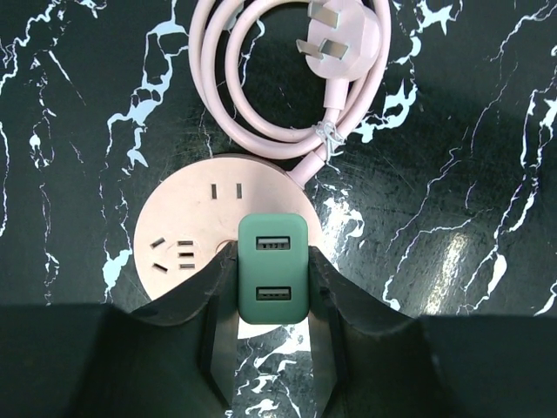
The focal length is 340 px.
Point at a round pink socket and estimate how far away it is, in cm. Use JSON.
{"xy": [187, 222], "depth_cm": 17.1}
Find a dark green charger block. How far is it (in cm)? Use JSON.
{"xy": [272, 269], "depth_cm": 12.6}
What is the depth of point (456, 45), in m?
0.187
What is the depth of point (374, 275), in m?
0.214
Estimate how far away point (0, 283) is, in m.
0.206
